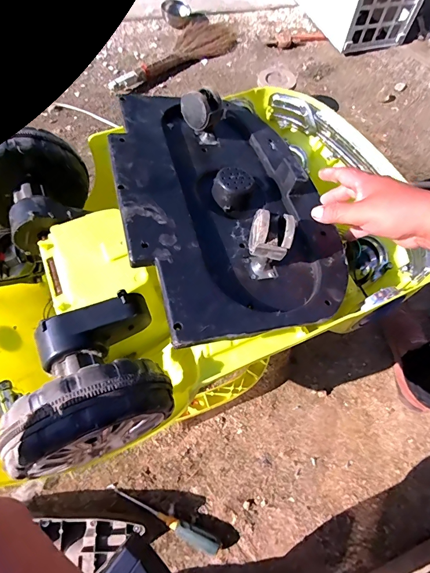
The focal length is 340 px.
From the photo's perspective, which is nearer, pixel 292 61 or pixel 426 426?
pixel 426 426

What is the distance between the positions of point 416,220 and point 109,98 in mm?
1218

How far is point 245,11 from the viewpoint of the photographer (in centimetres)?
148.7

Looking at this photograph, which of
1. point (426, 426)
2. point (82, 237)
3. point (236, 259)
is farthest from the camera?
point (426, 426)

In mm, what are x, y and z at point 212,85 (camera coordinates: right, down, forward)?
(-8, -751, 1265)

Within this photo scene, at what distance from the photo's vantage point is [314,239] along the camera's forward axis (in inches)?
17.02

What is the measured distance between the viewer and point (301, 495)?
0.68 meters

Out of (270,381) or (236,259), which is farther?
(270,381)

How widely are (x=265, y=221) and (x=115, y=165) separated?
21.4 cm

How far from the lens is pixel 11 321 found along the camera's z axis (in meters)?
0.54

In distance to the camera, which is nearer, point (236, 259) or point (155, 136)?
point (236, 259)

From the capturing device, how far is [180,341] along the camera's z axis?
12.95 inches

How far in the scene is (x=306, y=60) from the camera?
1.36 metres

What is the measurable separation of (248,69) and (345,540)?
148.9cm

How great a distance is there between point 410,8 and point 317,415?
1.54m

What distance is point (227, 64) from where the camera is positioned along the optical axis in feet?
4.35

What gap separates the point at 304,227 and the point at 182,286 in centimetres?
19.0

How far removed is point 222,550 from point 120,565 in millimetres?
563

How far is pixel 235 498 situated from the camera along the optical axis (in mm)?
678

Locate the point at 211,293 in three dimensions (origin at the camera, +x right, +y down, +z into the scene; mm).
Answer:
(-4, 7, 361)

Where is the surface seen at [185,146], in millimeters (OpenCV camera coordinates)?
(-45, -211, 510)

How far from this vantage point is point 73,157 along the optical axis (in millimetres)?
518

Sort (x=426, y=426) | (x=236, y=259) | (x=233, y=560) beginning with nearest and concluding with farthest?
(x=236, y=259)
(x=233, y=560)
(x=426, y=426)
